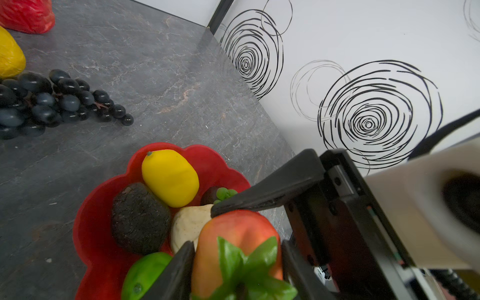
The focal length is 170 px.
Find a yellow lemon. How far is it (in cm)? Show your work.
Location: (170, 177)
Opposite edges: (145, 156), (194, 196)
Size in pixels = sqrt((194 - 145)^2 + (196 - 156)^2) = 63 px
Physical size: about 8.0 cm
Depth = focal length * physical size / size in pixels = 170 * 8.0 / 63 = 21.6 cm
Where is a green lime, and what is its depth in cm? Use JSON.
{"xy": [147, 269], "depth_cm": 16.3}
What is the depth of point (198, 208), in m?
0.218
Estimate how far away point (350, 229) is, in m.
0.102
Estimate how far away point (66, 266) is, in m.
0.169
